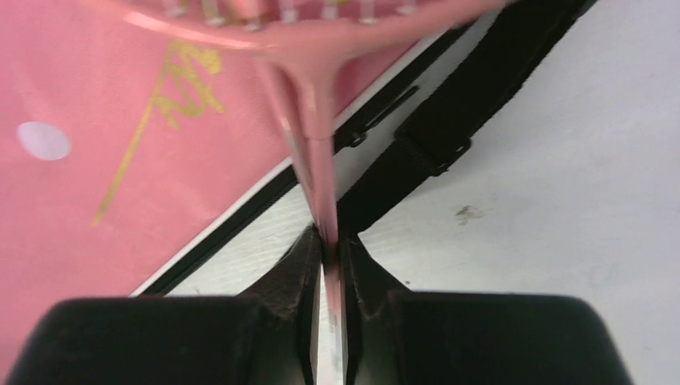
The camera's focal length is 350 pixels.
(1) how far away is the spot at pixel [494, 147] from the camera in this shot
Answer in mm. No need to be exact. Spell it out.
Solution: one hundred thirty-five millimetres
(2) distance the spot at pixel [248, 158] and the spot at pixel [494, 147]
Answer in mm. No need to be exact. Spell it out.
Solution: ninety-six millimetres
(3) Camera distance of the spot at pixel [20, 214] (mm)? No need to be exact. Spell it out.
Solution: one hundred fifty-four millimetres
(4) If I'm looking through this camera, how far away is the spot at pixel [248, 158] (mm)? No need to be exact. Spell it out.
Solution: one hundred thirty-five millimetres
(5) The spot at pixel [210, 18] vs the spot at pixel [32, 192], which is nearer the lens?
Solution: the spot at pixel [210, 18]
